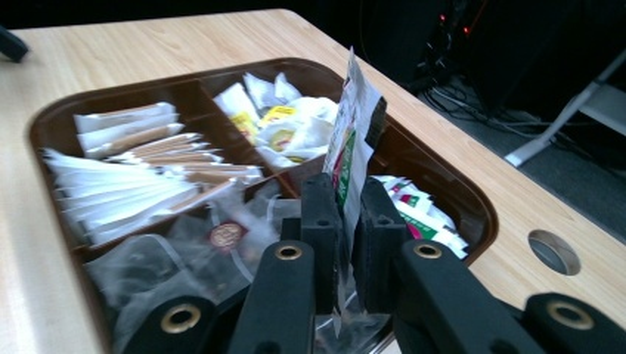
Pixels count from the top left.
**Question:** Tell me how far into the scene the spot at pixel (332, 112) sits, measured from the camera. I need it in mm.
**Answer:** 303mm

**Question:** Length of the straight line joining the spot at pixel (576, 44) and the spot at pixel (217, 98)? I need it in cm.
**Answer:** 191.0cm

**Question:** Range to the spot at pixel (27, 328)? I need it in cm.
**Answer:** 18.3cm

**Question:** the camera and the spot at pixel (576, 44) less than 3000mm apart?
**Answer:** yes

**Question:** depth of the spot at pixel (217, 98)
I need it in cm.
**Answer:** 29.9cm

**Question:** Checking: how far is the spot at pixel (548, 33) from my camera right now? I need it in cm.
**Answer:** 129.1cm

